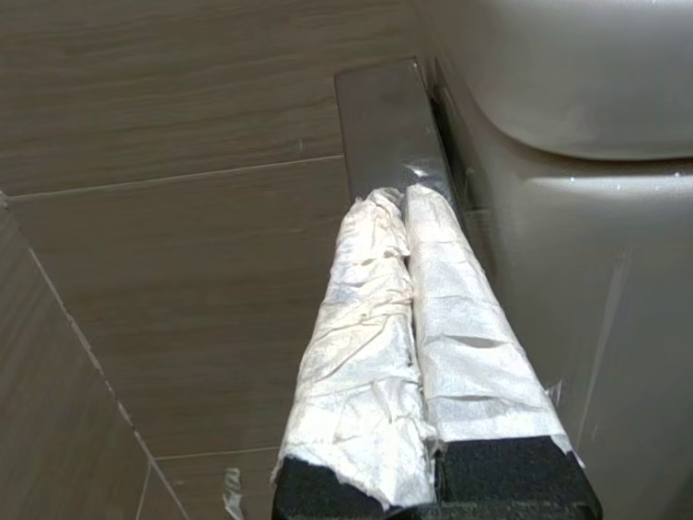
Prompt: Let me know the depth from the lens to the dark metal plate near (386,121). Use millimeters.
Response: 157

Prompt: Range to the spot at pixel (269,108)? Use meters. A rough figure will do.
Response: 0.36

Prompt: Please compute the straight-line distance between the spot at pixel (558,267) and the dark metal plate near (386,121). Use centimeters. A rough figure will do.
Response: 6

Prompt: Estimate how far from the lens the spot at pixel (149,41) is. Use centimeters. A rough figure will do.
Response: 33

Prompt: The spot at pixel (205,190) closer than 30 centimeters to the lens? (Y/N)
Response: N

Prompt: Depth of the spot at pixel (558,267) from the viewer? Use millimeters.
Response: 114

